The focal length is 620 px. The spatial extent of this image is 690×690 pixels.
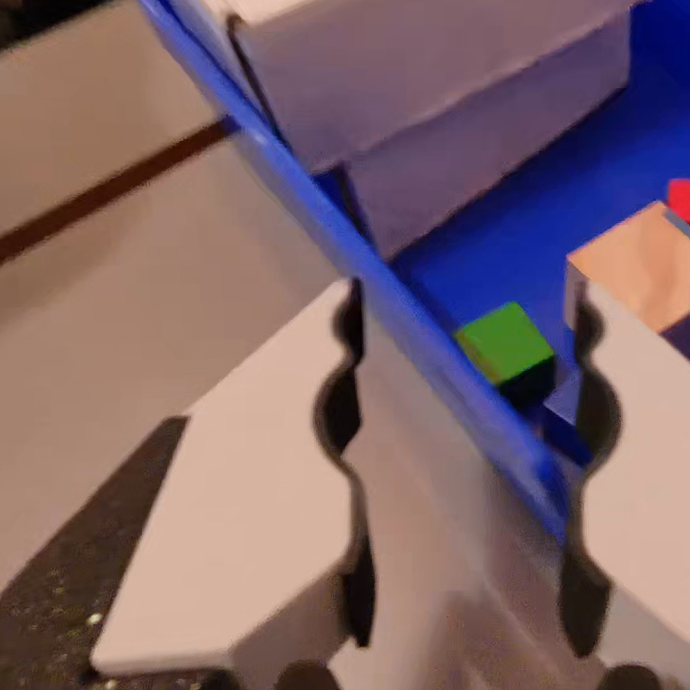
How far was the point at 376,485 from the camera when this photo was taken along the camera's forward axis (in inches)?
8.28

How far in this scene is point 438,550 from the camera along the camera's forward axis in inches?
7.58

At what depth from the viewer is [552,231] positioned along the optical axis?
0.796 ft

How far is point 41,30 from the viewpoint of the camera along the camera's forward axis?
6.443 ft

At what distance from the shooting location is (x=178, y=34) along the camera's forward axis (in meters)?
0.201

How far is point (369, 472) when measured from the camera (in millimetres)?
213

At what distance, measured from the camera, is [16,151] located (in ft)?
1.217

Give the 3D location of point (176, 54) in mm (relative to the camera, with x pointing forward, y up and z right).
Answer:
(234, 101, -54)

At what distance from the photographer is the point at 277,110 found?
195 mm

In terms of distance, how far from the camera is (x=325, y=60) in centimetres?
18.9
